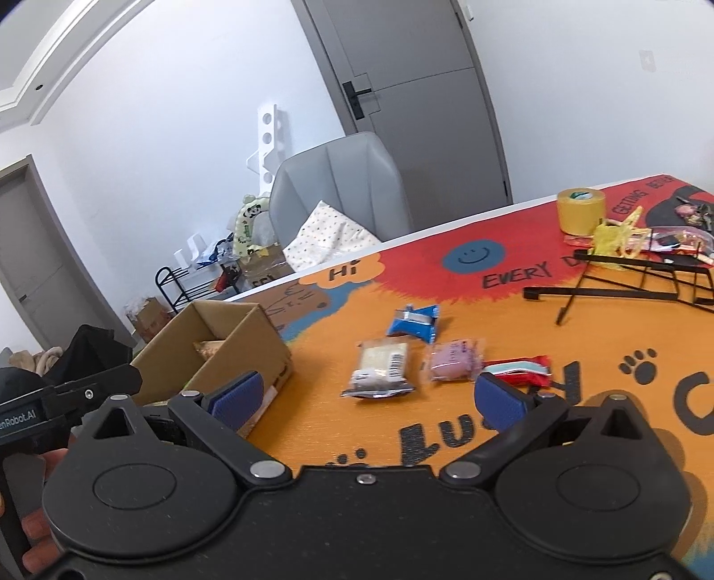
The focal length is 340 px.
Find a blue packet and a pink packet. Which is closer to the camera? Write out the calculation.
Blue packet: at (415, 324), depth ≈ 36.7 cm
Pink packet: at (453, 363), depth ≈ 29.6 cm
Comparison: 29.6 < 36.7
Closer to the camera: pink packet
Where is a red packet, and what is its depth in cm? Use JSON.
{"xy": [518, 372], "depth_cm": 26.8}
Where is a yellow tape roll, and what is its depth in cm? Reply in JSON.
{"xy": [580, 212], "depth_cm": 39.9}
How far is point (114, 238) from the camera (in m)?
2.133
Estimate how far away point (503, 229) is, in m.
0.514
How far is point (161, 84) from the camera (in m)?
1.543
